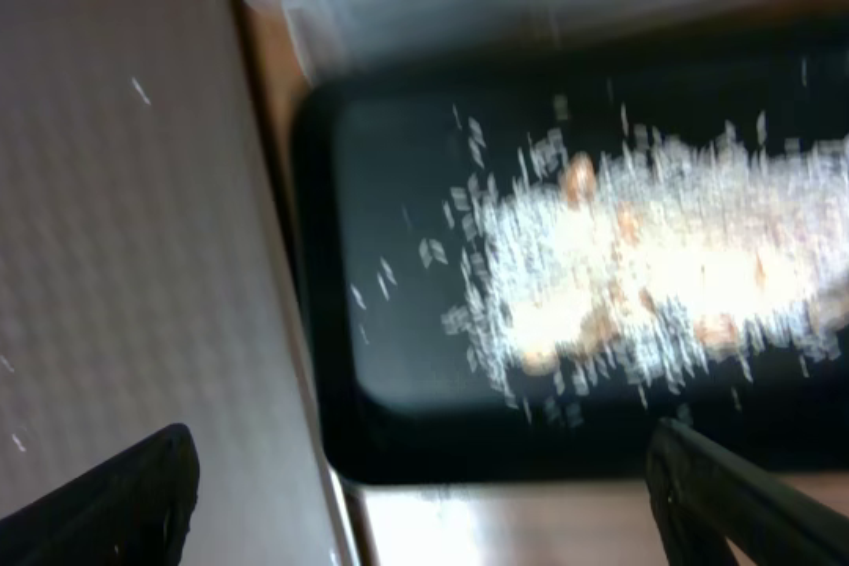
claw tip to the black tray seen at (422, 425) distance (cm):
17
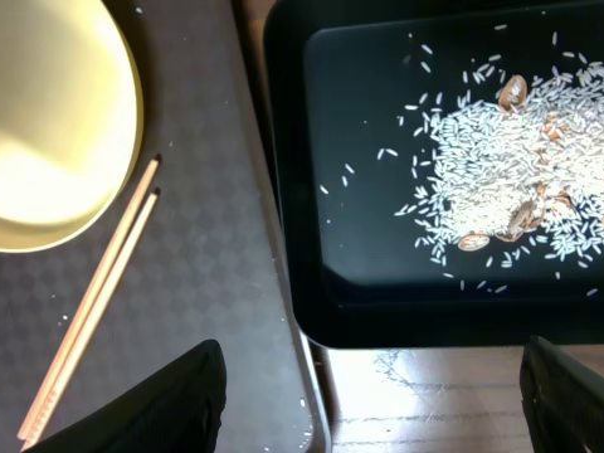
claw tip to the black tray seen at (375, 297) distance (cm):
16
